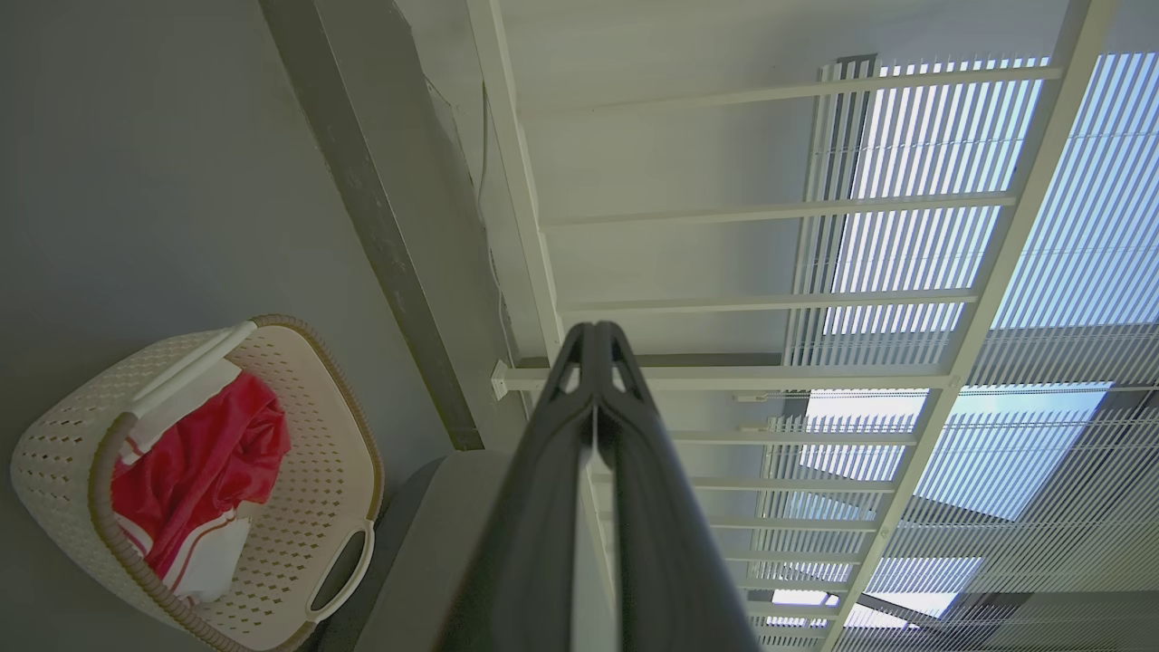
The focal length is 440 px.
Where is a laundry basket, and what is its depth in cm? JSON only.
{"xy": [323, 501], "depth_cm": 50.9}
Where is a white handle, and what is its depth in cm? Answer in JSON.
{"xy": [315, 617], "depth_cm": 41.0}
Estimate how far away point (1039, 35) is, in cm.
66.0
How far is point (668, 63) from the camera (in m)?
0.793
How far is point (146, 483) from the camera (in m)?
0.335
